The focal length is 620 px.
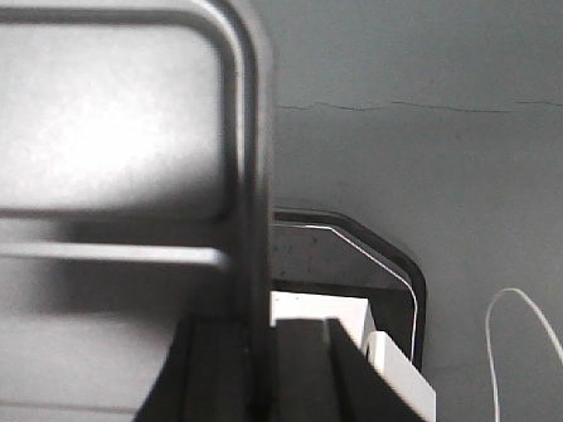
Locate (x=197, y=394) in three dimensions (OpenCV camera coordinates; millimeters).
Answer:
(-13, 27, 92)

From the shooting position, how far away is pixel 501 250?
3.067 feet

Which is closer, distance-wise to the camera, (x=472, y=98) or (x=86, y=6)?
(x=86, y=6)

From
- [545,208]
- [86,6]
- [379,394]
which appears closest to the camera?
[379,394]

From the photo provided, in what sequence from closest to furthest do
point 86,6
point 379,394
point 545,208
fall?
1. point 379,394
2. point 86,6
3. point 545,208

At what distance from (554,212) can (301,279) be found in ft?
1.23

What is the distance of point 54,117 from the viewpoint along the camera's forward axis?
12.6cm

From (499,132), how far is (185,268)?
0.92 m

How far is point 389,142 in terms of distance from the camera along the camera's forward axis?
0.96 m

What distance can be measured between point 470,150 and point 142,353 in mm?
835

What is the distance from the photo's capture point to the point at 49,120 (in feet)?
0.42

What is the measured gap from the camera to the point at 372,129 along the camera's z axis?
99.0 centimetres

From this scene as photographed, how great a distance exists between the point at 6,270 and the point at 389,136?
0.89m

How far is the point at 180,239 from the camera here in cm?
12.7

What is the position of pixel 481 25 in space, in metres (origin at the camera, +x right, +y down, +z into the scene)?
(0.303, -0.282, 0.951)

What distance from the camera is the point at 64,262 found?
131 millimetres

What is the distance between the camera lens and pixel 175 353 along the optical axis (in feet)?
0.34

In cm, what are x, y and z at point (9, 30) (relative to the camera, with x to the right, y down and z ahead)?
(-5.8, -3.8, 12.8)

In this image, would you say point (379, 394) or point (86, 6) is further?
point (86, 6)

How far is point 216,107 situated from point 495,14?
93.5cm

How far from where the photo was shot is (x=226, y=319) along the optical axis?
12.4 centimetres

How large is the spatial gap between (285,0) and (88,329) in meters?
0.85

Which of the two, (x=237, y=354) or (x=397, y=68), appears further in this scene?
(x=397, y=68)
